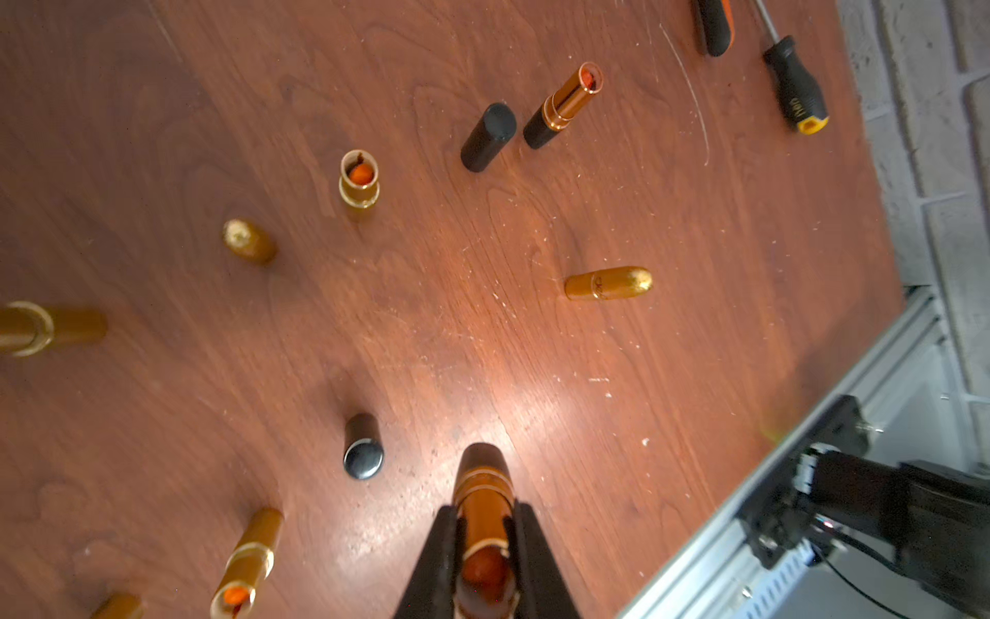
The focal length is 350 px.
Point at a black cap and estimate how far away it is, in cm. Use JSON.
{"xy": [493, 132], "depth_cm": 19.7}
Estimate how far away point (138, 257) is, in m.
0.178
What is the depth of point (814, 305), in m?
0.387
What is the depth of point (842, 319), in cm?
40.7
